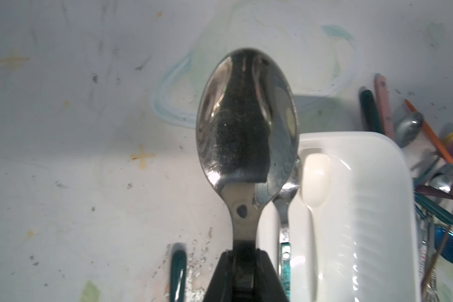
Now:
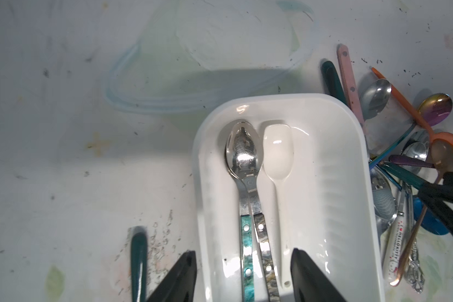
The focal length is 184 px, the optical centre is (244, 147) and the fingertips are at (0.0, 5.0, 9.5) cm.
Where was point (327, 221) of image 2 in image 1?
[360, 250]
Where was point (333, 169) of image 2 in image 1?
[370, 201]
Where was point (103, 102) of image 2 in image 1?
[151, 113]
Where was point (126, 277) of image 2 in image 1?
[162, 295]
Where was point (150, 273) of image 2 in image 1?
[186, 292]
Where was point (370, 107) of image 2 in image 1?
[404, 138]
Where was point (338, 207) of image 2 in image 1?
[374, 238]
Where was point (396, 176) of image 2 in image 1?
[420, 205]
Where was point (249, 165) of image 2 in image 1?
[290, 193]
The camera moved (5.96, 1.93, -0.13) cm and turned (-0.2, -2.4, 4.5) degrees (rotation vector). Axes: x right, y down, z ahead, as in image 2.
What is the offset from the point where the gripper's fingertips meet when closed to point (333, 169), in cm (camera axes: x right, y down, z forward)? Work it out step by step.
Match in image 1: (370, 201)
Lens distortion: small
With the camera's turn undone = (370, 201) rotated by (0.2, 2.4, -4.5) degrees = (386, 191)
Disparity in x = 386 - 333 = 53 px
Pixels from centre = 386 - 244 = 142 px
Depth = (focal length * move right - pixels from centre * move ahead) / disparity = (184 * 5.96 - 142 * (-0.13)) / 53 = (1096.64 - (-18.46)) / 53 = 1115.1 / 53 = 21.0 cm
Right of the camera = (x - centre x) * depth / focal length = (333 - 244) * 21.0 / 184 = 10.2 cm
Down from the camera = (y - centre y) * depth / focal length = (169 - 147) * 21.0 / 184 = 2.5 cm
Offset = (right, down, depth) - fingertips = (10.2, 2.5, 21.0) - (0.0, 5.0, 9.5) = (10.2, -2.5, 11.5) cm
Would closing now pinch that exact spot? no
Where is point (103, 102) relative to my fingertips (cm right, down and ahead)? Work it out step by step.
Match in image 1: (151, 113)
Lens distortion: small
With the camera's turn undone = (151, 113) rotated by (0.2, 2.4, -4.5) degrees = (158, 120)
Disparity in x = 158 - 103 = 55 px
Pixels from centre = 158 - 244 = -86 px
Depth = (focal length * move right - pixels from centre * move ahead) / disparity = (184 * 5.96 - (-86) * (-0.13)) / 55 = (1096.64 - 11.18) / 55 = 1085.46 / 55 = 19.7 cm
Right of the camera ≈ -15.0 cm
Down from the camera ≈ -4.6 cm
Offset = (right, down, depth) - fingertips = (-15.0, -4.6, 19.7) - (0.0, 5.0, 9.5) = (-15.0, -9.6, 10.2) cm
Would closing now pinch that exact spot? no
